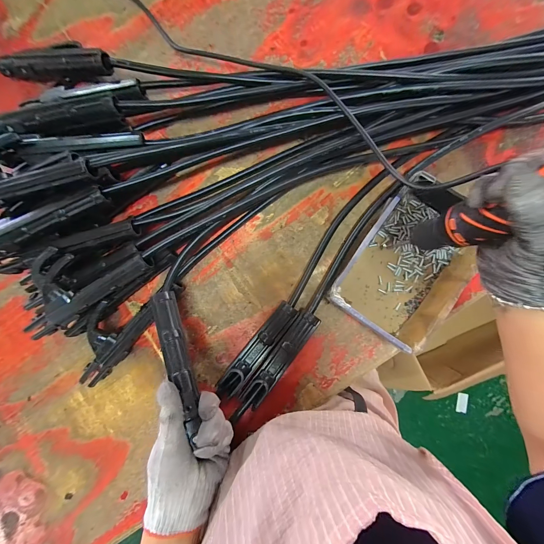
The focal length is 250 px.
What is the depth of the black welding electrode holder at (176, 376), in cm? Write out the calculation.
Edge pixels: (156, 293), (194, 447)
Actual size ~ 19.6 cm
Size in the image = sqrt((194 - 156)**2 + (447 - 293)**2) = 159 px
Depth = focal length * actual size / size in the image = 250 * 19.6 / 159 = 30.8 cm
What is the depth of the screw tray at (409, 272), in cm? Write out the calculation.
Edge pixels: (438, 212), (362, 325)
Actual size ~ 18.4 cm
Size in the image = sqrt((438 - 362)**2 + (325 - 212)**2) = 136 px
Depth = focal length * actual size / size in the image = 250 * 18.4 / 136 = 33.8 cm
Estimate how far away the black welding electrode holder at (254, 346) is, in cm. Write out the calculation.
Edge pixels: (292, 307), (220, 396)
Actual size ~ 16.4 cm
Size in the image = sqrt((292 - 220)**2 + (396 - 307)**2) = 114 px
Depth = focal length * actual size / size in the image = 250 * 16.4 / 114 = 36.0 cm
